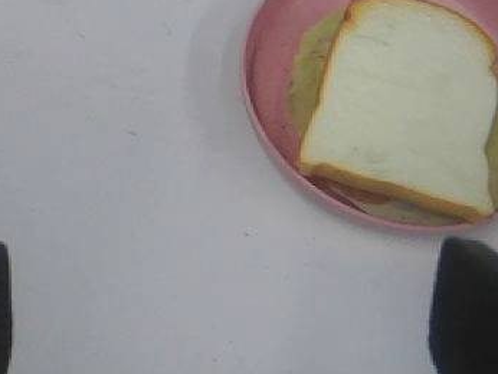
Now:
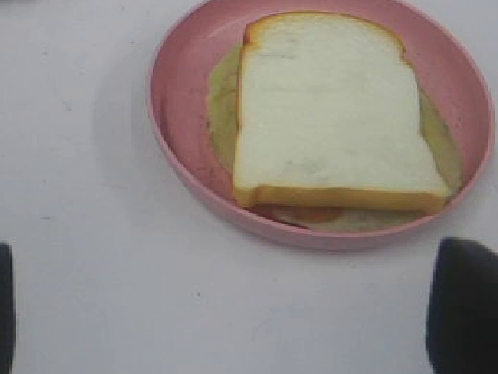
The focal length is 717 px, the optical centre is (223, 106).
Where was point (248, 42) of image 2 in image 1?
[348, 18]
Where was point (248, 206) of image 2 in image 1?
[307, 175]
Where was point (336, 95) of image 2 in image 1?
[415, 92]
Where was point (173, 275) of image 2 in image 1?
[228, 212]
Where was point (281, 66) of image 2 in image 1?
[372, 50]
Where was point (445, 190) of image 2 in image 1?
[489, 208]
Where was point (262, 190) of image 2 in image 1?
[323, 167]
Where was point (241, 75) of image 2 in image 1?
[332, 50]
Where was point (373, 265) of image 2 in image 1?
[405, 249]
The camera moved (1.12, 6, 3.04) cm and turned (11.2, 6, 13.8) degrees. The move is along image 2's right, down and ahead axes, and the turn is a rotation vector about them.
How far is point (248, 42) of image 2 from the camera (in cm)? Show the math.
Same point in image 1: (348, 18)
Lens distortion: small
Corrected for the turn = (348, 18) rotated by (-11.2, -6, -13.8) degrees = (264, 140)
Parallax in y = 140 - 42 = 98 px
Pixels from centre = 140 - 106 = 34 px
Depth = (focal length * move down - pixels from centre * move ahead) / parallax = (717 * 6 - 34 * 3.04) / 98 = (4302 - 103.36) / 98 = 4198.64 / 98 = 42.8 cm
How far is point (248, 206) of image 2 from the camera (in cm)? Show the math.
Same point in image 1: (307, 175)
Lens distortion: small
Corrected for the turn = (307, 175) rotated by (-11.2, -6, -13.8) degrees = (265, 305)
Parallax in y = 305 - 206 = 99 px
Pixels from centre = 305 - 106 = 199 px
Depth = (focal length * move down - pixels from centre * move ahead) / parallax = (717 * 6 - 199 * 3.04) / 99 = (4302 - 604.96) / 99 = 3697.04 / 99 = 37.3 cm
